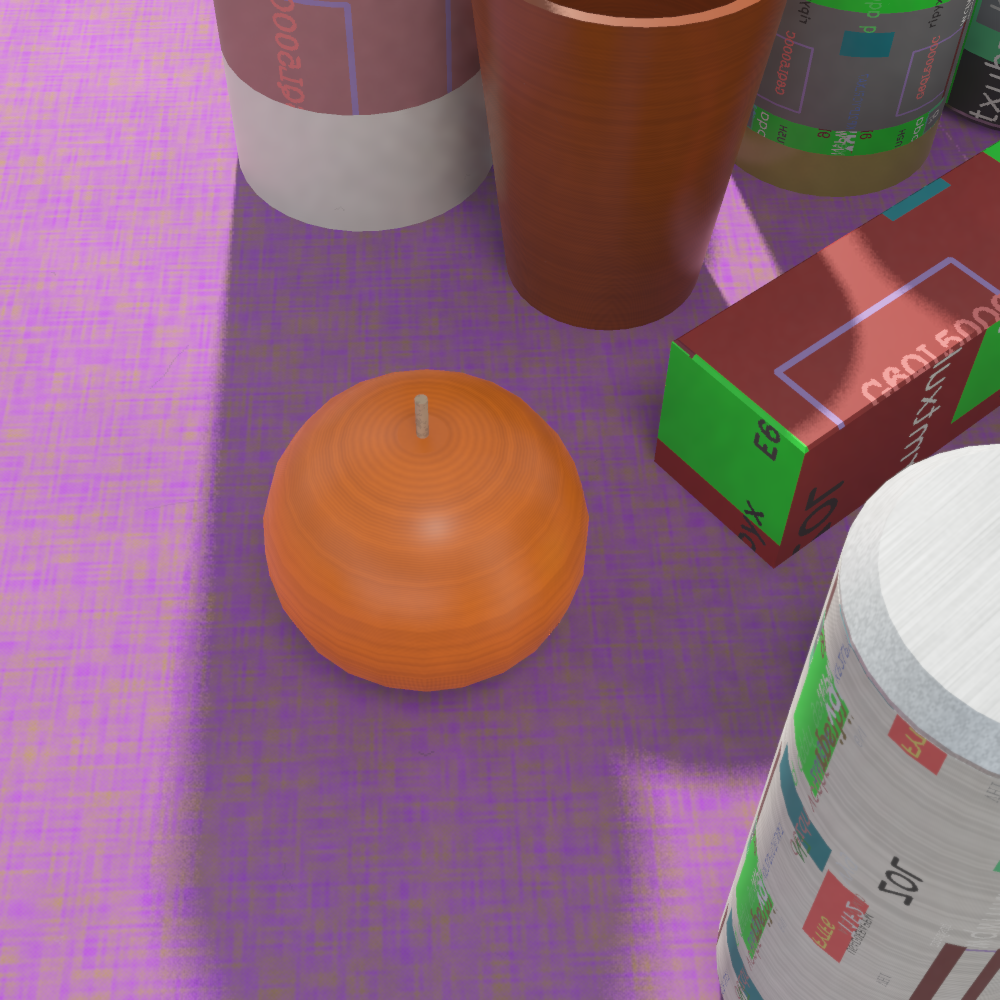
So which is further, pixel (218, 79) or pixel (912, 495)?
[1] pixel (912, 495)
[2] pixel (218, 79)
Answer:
2
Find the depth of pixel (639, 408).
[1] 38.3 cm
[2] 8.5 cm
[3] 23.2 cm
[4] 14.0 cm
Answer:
1
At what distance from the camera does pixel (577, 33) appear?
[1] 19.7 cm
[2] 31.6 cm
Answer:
2
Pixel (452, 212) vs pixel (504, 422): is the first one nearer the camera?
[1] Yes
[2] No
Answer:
2
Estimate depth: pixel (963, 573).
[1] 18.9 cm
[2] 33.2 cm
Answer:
1
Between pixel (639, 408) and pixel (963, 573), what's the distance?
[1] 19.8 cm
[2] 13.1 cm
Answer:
1
